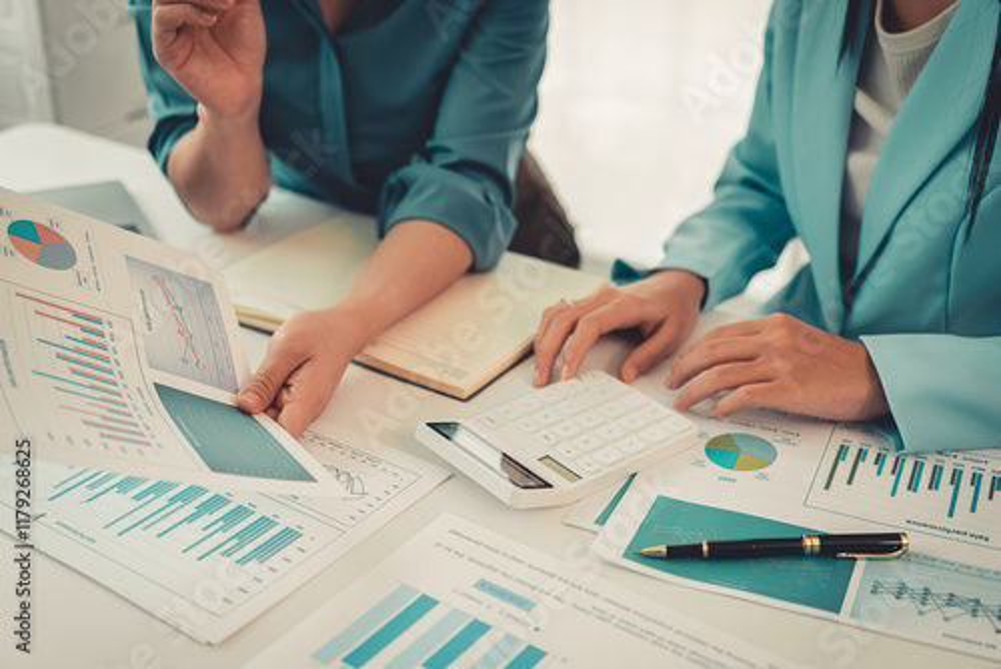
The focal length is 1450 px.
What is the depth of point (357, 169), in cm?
118.0
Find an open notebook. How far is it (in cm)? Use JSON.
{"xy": [431, 331], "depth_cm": 97.9}
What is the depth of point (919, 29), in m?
0.945
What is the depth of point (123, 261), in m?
0.825
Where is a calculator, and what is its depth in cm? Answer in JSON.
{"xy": [561, 441], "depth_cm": 83.8}
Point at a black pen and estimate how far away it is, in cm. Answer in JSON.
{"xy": [791, 547], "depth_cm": 76.1}
